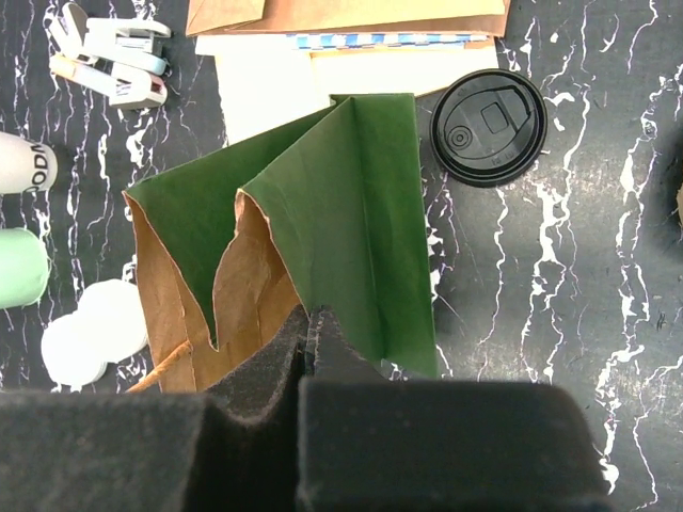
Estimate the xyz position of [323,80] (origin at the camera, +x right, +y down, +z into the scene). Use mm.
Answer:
(-16, -164, 433)

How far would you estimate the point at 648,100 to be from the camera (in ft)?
1.13

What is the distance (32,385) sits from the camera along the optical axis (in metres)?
0.63

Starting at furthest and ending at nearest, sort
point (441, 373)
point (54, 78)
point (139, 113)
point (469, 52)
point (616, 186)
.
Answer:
point (54, 78) > point (139, 113) > point (441, 373) > point (469, 52) > point (616, 186)

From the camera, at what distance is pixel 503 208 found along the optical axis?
1.275 feet

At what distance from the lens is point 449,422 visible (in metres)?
0.03

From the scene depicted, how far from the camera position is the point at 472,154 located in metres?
0.36

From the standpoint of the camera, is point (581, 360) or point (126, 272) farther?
point (126, 272)

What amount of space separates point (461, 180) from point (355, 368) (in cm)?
32.7

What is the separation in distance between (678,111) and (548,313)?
17.6cm

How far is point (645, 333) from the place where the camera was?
356mm

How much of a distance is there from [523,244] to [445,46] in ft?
0.57

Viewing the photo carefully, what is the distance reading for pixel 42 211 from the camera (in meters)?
0.60

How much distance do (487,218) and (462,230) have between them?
0.90 inches

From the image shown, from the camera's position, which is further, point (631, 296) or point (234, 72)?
point (234, 72)

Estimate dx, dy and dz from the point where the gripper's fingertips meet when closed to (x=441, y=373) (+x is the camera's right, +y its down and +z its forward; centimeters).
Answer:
(10.0, 8.7, 26.7)

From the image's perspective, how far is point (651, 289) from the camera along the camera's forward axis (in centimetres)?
35.3

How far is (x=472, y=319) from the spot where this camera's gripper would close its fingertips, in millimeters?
286

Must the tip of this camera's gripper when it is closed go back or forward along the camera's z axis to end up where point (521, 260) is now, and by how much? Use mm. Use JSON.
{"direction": "forward", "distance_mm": 237}

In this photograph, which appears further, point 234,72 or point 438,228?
point 234,72

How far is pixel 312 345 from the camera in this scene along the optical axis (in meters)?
0.11

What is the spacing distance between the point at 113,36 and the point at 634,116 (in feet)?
1.68

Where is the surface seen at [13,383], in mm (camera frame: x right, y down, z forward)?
(-472, 184, 650)

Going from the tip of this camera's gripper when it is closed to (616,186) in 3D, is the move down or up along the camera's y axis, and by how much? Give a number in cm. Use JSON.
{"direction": "up", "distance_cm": 7.3}

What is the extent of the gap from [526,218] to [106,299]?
1.462ft

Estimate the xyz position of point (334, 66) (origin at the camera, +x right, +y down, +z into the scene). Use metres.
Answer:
(-0.006, -0.175, 0.428)

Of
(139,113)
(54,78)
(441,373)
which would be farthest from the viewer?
(54,78)
